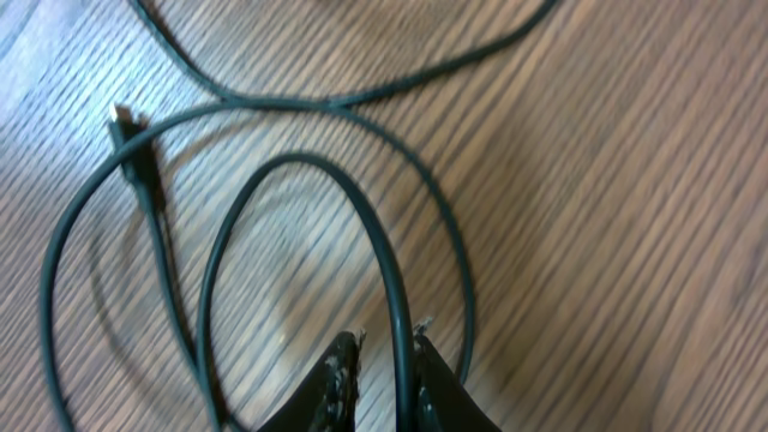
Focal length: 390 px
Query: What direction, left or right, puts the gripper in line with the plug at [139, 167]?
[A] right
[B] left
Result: B
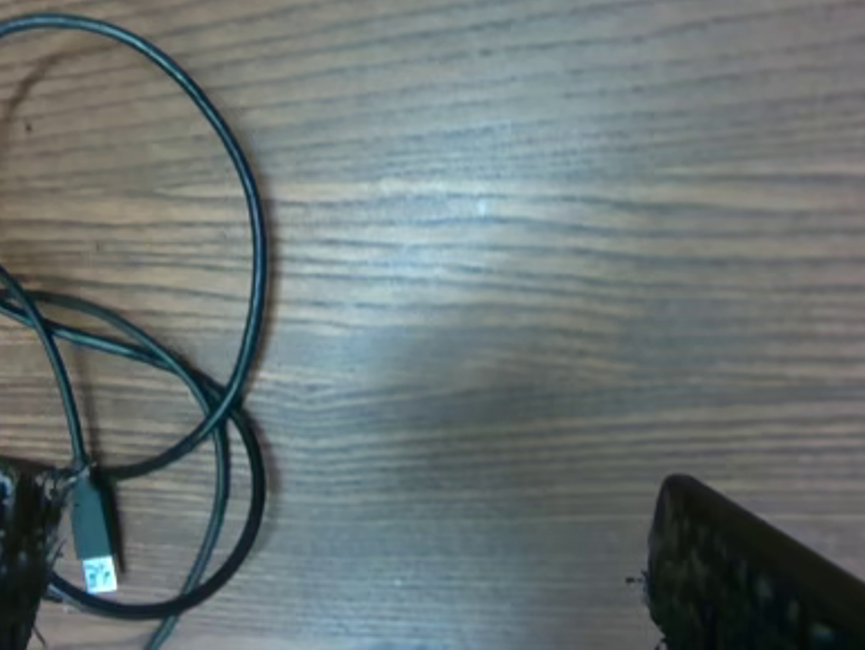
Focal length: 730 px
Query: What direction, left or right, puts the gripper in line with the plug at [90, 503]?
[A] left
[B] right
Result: A
